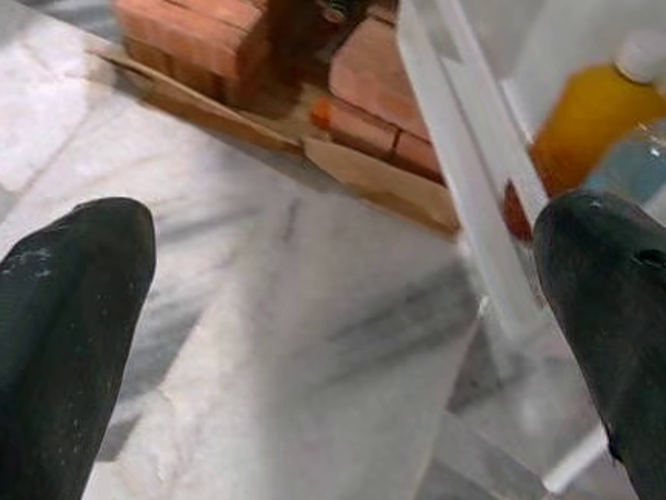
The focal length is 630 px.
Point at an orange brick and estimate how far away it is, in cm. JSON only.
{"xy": [360, 131], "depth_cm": 81.6}
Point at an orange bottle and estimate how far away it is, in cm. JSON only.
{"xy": [612, 97], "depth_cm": 37.7}
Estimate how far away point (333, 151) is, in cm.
84.0
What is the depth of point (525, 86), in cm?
54.2
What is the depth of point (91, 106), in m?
0.962
